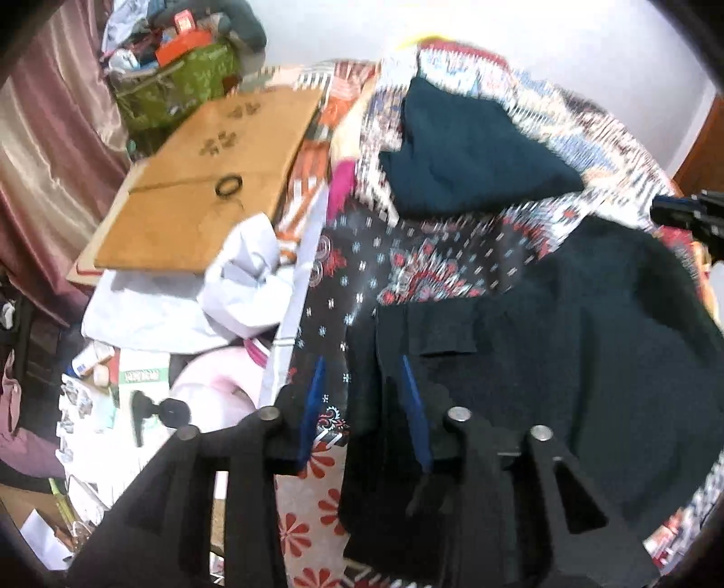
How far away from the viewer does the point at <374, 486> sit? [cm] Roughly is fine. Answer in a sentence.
It's roughly 12cm from the lens.
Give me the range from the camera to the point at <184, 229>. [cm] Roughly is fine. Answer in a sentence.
I'd say 32cm.
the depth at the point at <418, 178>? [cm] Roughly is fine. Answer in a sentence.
The depth is 29cm.
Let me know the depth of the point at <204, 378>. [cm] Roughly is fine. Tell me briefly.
Looks like 28cm.
